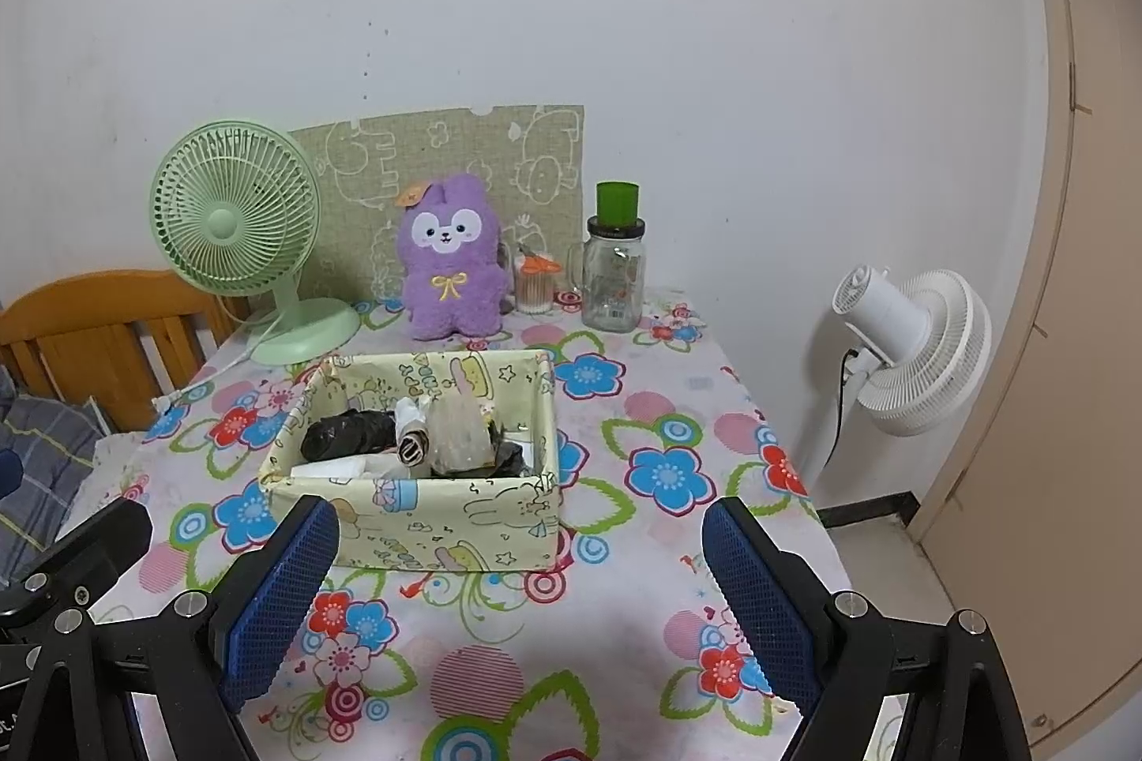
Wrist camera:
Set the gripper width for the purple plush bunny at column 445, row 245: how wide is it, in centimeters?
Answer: 12.5
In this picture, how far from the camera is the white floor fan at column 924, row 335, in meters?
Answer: 0.550
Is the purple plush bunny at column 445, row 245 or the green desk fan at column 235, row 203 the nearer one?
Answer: green desk fan
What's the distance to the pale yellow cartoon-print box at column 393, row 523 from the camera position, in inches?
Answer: 11.4
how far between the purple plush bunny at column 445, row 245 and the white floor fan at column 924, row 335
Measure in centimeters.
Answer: 71.9
